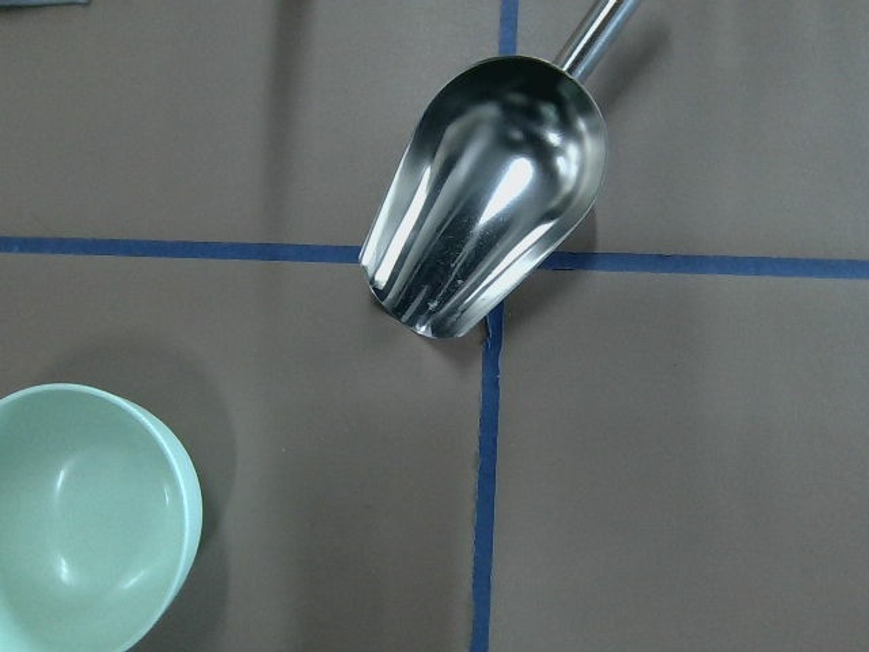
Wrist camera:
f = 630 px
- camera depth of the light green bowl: 35.5 cm
